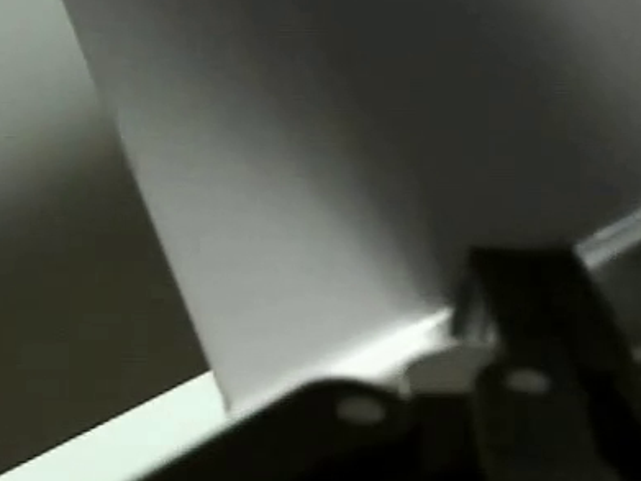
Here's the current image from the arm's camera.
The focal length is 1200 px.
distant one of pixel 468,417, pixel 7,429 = pixel 7,429
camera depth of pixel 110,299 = 107 cm
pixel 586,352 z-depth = 14 cm
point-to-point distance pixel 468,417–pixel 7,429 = 97 cm
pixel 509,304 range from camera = 15 cm
